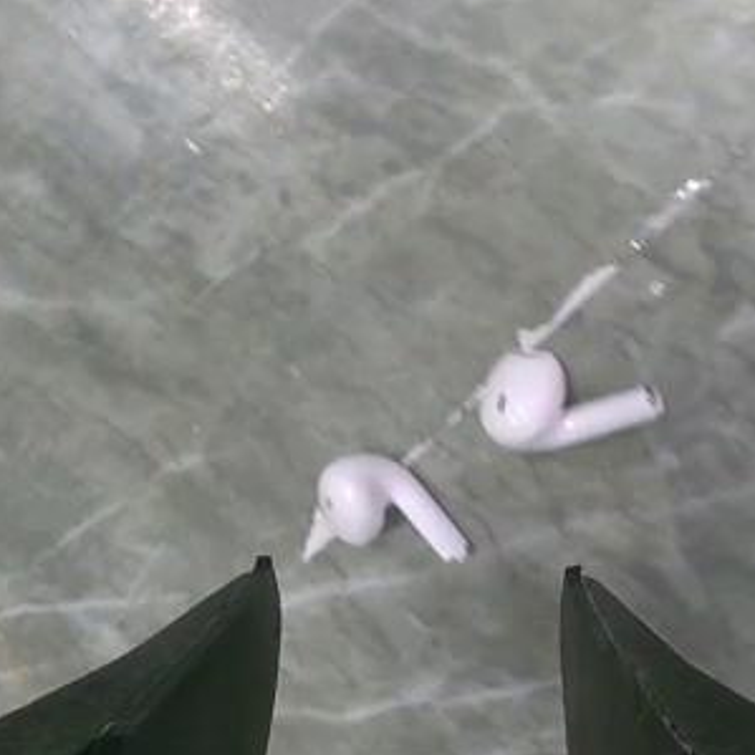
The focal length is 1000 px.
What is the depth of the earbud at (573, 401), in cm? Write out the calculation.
Real span ≈ 3.3 cm
Endpoints: (481, 401), (662, 401)
Span in the image = 662 − 481 = 181 px
Distance from the camera = focal length × real span / span in the image = 1000 × 3.3 / 181 = 18.2 cm
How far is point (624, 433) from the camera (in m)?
0.184
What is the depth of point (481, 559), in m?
0.199
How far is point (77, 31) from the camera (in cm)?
18.8
